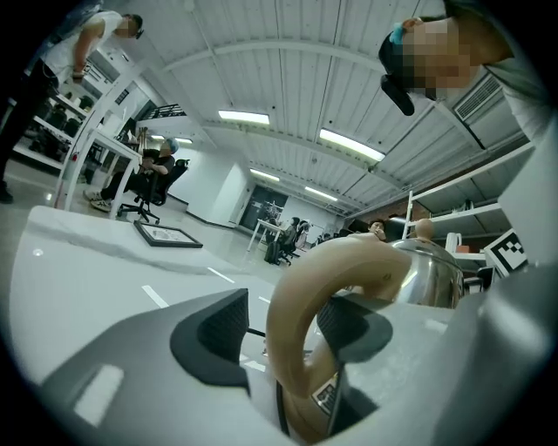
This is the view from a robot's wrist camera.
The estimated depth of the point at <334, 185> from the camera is 4.17 meters.
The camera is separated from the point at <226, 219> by 4.93 meters.
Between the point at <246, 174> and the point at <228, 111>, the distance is 2.94 meters.
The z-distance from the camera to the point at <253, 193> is 4.95 meters.
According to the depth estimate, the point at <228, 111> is 2.03 meters from the camera.
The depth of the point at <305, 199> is 4.72 meters.
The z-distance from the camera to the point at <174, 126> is 3.46 meters.
